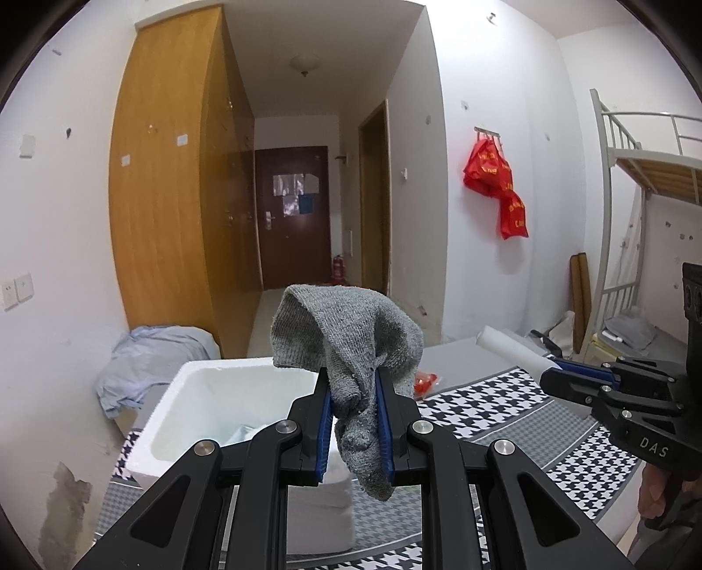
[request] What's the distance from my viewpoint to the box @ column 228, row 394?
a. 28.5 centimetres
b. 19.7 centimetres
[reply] a. 28.5 centimetres
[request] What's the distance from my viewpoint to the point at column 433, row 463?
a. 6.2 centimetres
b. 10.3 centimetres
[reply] a. 6.2 centimetres
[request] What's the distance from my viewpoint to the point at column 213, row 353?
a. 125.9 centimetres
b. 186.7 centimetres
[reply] a. 125.9 centimetres
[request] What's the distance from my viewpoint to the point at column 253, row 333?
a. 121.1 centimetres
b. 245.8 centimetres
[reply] b. 245.8 centimetres
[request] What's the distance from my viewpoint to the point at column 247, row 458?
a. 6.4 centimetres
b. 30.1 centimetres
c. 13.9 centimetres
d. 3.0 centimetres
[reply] a. 6.4 centimetres
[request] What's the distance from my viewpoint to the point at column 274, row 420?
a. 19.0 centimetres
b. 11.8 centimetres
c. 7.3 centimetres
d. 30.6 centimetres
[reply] d. 30.6 centimetres
